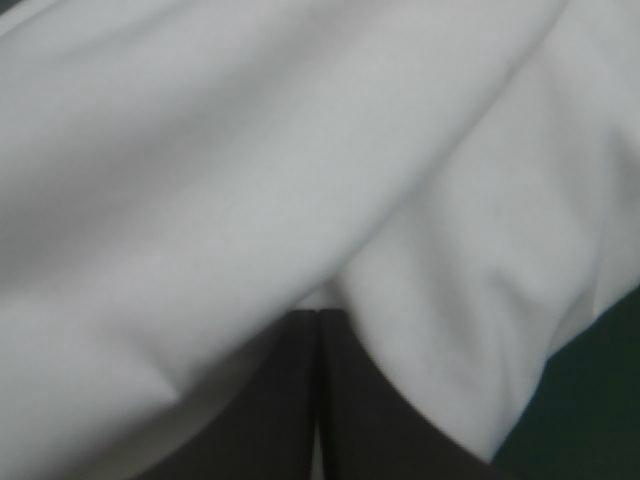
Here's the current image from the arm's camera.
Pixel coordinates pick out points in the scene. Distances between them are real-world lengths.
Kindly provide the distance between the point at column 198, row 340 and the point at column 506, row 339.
76 mm
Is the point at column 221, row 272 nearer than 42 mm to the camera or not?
No
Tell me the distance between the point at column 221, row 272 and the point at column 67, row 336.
30 mm
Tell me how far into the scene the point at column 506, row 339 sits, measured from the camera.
124 mm
